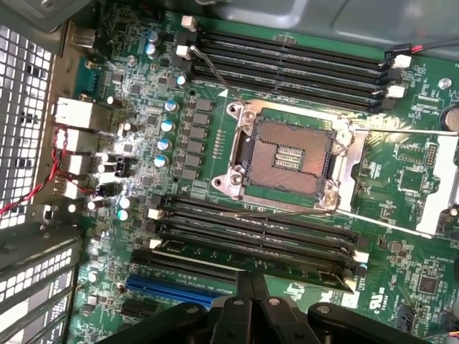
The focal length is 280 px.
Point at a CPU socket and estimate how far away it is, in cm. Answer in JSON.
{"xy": [277, 155], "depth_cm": 21.1}
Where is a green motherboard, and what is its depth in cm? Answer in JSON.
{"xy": [409, 266], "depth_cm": 20.9}
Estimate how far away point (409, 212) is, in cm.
20.7
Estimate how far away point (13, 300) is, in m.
0.159
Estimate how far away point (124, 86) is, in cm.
21.5
